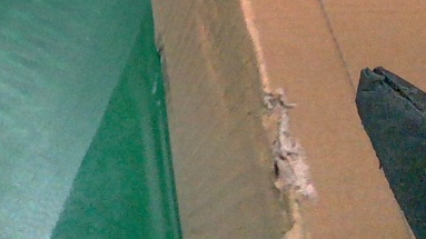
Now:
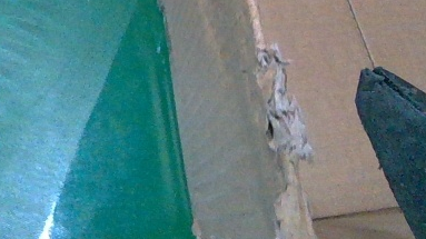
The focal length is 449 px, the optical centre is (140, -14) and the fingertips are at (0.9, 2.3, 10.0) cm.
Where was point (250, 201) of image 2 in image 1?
out of view
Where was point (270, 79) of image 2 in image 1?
[275, 121]
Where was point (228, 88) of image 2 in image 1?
[231, 129]
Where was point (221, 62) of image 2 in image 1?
[225, 105]
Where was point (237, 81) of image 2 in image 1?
[241, 123]
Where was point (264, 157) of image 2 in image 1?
[268, 196]
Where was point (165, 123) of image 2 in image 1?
[159, 165]
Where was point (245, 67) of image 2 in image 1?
[250, 109]
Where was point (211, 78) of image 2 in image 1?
[214, 119]
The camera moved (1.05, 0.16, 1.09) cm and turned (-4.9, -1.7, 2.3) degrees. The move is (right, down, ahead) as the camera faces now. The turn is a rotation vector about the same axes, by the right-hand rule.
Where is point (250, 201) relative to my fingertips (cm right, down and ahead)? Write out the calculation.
In image 1: out of view, so can't triangulate
Depth ≈ 14.9 cm
Right of the camera = (x - centre x) * depth / focal length = (250 - 140) * 14.9 / 449 = 3.7 cm
Down from the camera = (y - centre y) * depth / focal length = (201 - (-14)) * 14.9 / 449 = 7.1 cm
Offset = (right, down, depth) - fingertips = (3.7, 7.1, 14.9) - (0.9, 2.3, 10.0) = (2.8, 4.8, 4.9) cm
Between the fingers? no
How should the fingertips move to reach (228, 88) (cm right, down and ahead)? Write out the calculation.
In image 1: (231, 129)
Lens distortion: small
With the camera's turn undone = (231, 129) rotated by (4.9, 1.7, -2.3) degrees = (248, 85)
Parallax in x = 248 - 228 = 20 px
Pixels from centre = 248 - 140 = 108 px
Depth = (focal length * move right - pixels from centre * move ahead) / parallax = (449 * 1.05 - 108 * 1.09) / 20 = (471.45 - 117.72) / 20 = 353.73 / 20 = 17.7 cm
Right of the camera = (x - centre x) * depth / focal length = (228 - 140) * 17.7 / 449 = 3.5 cm
Down from the camera = (y - centre y) * depth / focal length = (88 - (-14)) * 17.7 / 449 = 4.0 cm
Offset = (right, down, depth) - fingertips = (3.5, 4.0, 17.7) - (0.9, 2.3, 10.0) = (2.6, 1.7, 7.7) cm
Between the fingers? no
